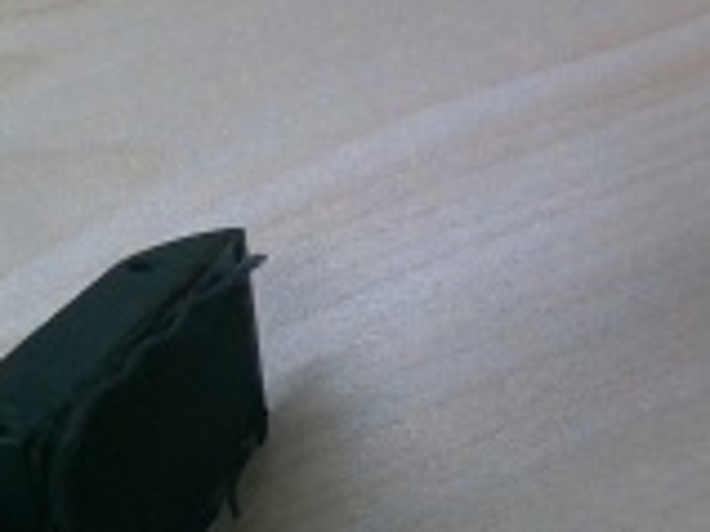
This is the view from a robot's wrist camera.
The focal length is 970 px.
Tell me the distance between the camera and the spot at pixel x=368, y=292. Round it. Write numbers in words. Eleven centimetres
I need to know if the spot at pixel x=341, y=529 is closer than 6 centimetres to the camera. No
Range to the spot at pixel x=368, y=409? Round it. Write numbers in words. Eleven centimetres
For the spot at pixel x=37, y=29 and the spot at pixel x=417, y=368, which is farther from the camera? The spot at pixel x=37, y=29
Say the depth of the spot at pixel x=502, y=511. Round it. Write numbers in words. Ten centimetres
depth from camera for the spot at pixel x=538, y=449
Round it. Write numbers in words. Ten centimetres
